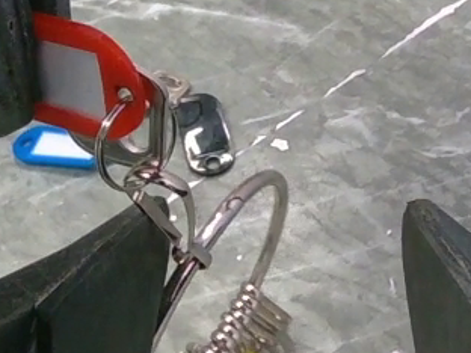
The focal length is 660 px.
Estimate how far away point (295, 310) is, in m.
0.258
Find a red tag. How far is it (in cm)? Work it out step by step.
Pixel: (89, 73)
Endpoints: (40, 69), (148, 92)
Size in the image = √((148 - 40)² + (92 - 69)²) = 110 px
Real size ≈ 1.9 cm
Distance = focal length × real size / size in the image = 660 × 1.9 / 110 = 11.4 cm
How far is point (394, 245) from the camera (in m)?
0.274
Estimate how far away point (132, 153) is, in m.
0.116
